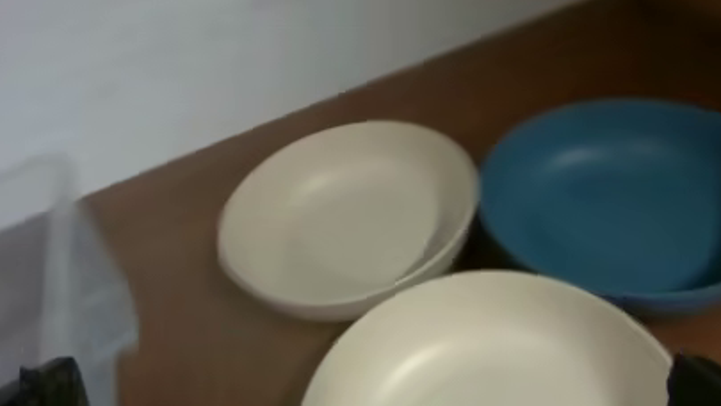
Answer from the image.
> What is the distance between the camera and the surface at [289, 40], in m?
0.612 m
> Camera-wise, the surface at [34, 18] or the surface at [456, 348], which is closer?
The surface at [456, 348]
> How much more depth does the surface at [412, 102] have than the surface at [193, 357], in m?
0.190 m
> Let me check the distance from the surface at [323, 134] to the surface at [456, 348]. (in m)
0.240 m
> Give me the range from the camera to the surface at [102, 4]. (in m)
0.533 m
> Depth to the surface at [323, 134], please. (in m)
0.525 m
